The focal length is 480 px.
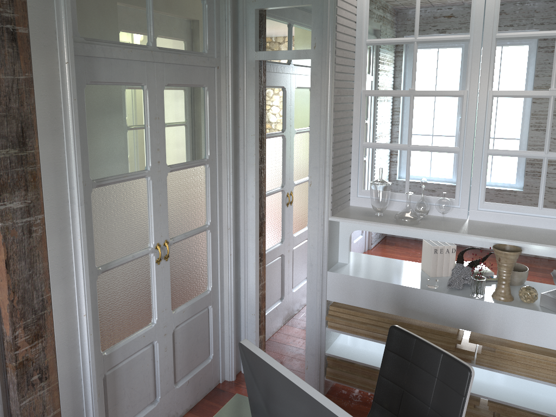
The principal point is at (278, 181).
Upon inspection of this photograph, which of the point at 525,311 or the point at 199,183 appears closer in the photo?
the point at 525,311

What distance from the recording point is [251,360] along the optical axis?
1.36 meters

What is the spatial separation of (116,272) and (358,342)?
66.2 inches

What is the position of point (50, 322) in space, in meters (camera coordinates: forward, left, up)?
(1.97, 0.93, -0.58)

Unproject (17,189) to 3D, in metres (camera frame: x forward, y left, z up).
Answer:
(1.79, 0.97, -0.03)

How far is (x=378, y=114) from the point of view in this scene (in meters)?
3.02

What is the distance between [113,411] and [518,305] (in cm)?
214

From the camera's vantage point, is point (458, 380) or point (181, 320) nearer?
point (458, 380)

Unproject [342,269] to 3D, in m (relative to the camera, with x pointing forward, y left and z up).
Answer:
(2.99, -0.40, -0.55)

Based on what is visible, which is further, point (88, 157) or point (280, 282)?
point (280, 282)

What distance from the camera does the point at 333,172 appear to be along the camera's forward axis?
113 inches

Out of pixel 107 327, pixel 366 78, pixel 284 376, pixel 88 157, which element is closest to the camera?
pixel 284 376

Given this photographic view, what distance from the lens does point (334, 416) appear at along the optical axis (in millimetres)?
1098

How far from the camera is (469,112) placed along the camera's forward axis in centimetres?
274

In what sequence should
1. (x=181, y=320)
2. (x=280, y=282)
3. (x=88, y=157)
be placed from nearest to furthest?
1. (x=88, y=157)
2. (x=181, y=320)
3. (x=280, y=282)

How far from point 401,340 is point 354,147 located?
136cm

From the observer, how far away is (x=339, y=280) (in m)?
2.93

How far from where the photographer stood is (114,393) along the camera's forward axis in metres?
2.41

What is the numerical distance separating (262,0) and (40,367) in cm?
223

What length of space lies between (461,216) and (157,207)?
176 cm

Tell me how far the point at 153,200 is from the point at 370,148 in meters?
1.40

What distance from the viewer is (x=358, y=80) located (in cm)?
302

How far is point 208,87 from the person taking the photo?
2.85m
